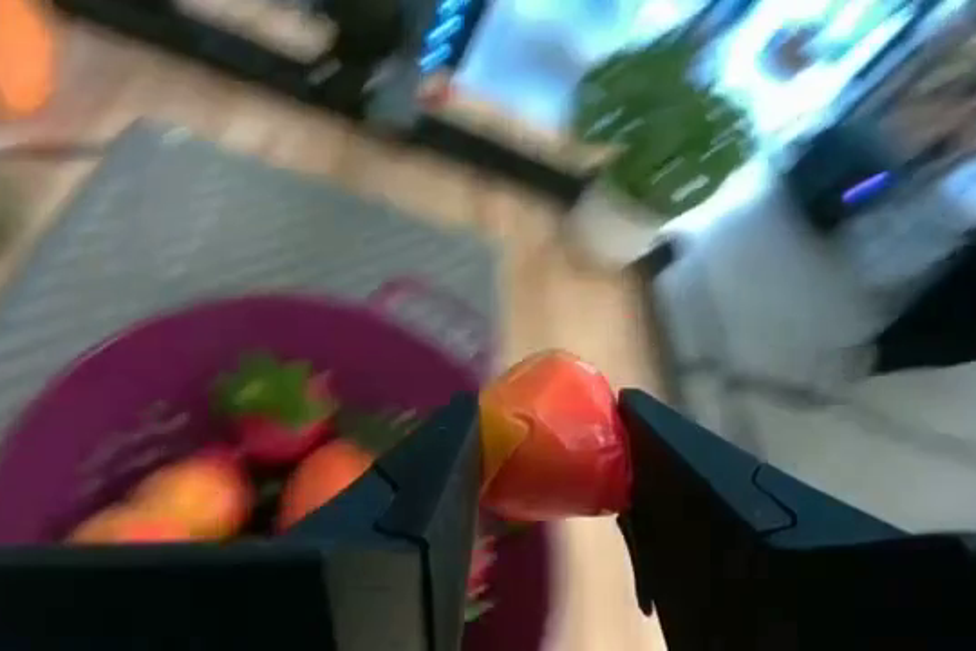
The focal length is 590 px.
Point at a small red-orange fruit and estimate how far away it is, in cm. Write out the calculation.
Pixel: (552, 436)
Endpoints: (554, 351), (557, 517)
Size in pixels = √((557 - 554)² + (517 - 351)²) = 166 px
Physical size ≈ 2.8 cm
Distance = focal length × physical size / size in pixels = 590 × 2.8 / 166 = 10.0 cm
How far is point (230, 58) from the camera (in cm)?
55.6
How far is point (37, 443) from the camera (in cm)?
14.3
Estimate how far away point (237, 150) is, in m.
0.324
